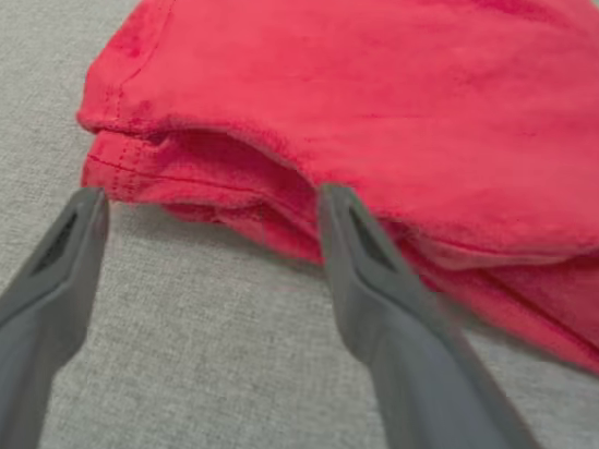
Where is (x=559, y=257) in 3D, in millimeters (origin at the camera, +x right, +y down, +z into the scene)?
(57, 7, 134)

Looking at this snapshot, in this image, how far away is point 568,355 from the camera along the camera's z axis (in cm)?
15.3

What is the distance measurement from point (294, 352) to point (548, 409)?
0.06 metres

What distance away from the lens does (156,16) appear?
7.50 inches

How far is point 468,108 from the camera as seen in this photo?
0.17m

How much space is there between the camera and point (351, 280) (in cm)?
9.1

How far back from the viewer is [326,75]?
0.16 meters

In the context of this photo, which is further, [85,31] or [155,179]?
[85,31]

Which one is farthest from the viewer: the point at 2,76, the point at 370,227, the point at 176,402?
the point at 2,76

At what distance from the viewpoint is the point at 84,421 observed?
0.504 feet

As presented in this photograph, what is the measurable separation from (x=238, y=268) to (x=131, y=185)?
0.143 ft

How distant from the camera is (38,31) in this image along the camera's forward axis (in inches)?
11.05

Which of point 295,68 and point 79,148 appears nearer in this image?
point 295,68

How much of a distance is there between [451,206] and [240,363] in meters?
0.07

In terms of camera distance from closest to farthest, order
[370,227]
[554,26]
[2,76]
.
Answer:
[370,227] < [554,26] < [2,76]

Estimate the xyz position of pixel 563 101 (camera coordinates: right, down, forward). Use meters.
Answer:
(0.077, -0.037, 0.173)

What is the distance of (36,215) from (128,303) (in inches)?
2.29

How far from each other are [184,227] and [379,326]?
0.373ft

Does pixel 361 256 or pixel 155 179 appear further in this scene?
pixel 155 179

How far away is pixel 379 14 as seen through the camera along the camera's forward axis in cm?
18.2

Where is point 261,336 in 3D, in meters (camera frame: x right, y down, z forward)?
(-0.012, 0.033, 0.165)

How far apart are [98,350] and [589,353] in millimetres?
132

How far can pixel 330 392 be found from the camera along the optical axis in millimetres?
155
